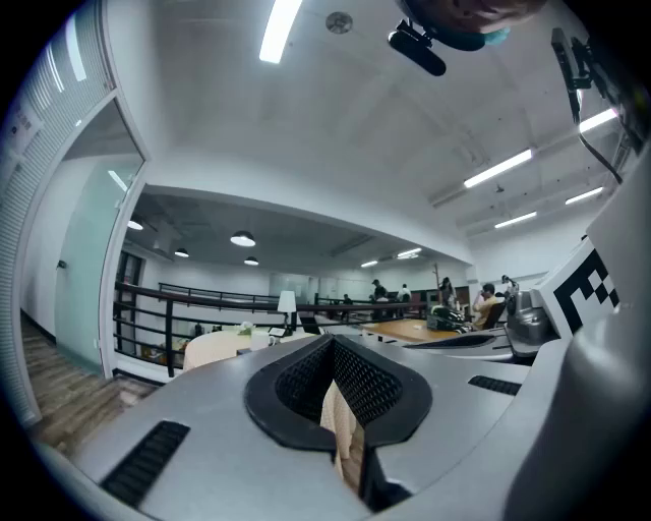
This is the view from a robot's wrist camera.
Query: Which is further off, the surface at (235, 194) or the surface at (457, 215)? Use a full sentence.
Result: Comparing the surface at (457, 215) and the surface at (235, 194), the more distant object is the surface at (457, 215).
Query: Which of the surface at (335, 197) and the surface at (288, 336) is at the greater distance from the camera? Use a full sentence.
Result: Between the surface at (335, 197) and the surface at (288, 336), the object deeper in the scene is the surface at (335, 197).
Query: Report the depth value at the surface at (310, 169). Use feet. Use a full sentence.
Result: Measured from the camera, the surface at (310, 169) is 6.7 feet away.
